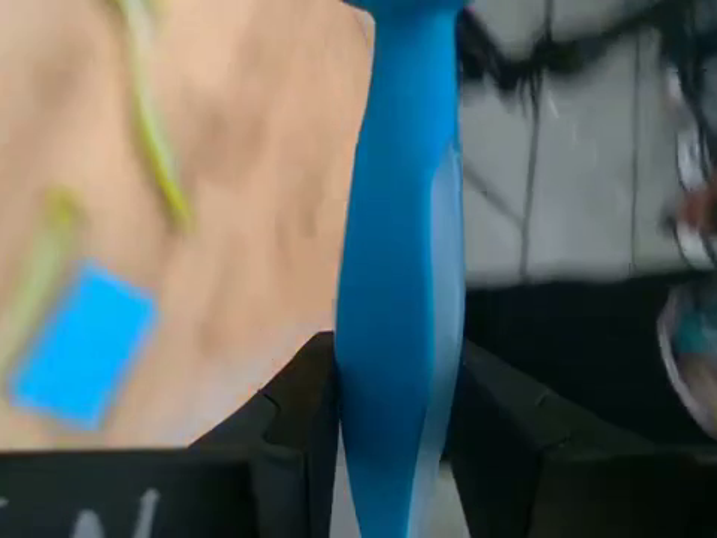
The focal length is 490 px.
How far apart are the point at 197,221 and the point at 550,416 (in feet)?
1.37

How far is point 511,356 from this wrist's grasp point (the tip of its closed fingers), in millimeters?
628

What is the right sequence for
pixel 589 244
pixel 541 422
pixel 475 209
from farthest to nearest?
1. pixel 589 244
2. pixel 475 209
3. pixel 541 422

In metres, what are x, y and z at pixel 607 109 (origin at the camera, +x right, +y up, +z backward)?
(1.805, 1.155, -3.541)

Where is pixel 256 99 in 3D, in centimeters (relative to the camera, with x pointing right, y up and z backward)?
(-10.7, 17.7, -50.4)

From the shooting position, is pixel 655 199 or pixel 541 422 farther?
pixel 655 199

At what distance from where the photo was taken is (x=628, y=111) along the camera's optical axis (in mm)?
3868

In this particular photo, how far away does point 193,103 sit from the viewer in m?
0.45

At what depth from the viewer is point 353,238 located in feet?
0.28

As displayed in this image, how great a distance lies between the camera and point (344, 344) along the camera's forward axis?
0.287 ft

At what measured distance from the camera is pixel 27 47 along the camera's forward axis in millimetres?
359

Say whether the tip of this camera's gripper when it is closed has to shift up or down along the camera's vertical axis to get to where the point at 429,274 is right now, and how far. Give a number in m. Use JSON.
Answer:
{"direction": "up", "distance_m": 0.019}

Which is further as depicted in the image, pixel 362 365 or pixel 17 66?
pixel 17 66

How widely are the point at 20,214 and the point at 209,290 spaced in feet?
0.52

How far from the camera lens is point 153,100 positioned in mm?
424

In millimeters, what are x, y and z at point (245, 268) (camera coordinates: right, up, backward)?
(-111, 1, -472)

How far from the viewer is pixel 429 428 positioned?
87 mm

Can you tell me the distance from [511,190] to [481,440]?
8.372ft

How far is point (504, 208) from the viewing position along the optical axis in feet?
7.92

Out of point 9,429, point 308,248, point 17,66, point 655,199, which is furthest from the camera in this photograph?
point 655,199

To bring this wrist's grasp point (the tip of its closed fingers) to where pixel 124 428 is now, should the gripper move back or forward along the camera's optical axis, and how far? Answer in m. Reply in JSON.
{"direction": "forward", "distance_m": 0.266}

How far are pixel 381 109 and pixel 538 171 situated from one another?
9.389ft

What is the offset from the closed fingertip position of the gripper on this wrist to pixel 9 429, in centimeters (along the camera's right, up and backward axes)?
(-24.9, -9.1, -21.5)

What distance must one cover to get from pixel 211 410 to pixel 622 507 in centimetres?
42.5

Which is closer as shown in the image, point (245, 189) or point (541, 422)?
point (541, 422)

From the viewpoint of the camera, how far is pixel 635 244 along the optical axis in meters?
3.65

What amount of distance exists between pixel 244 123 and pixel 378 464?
45.5 centimetres
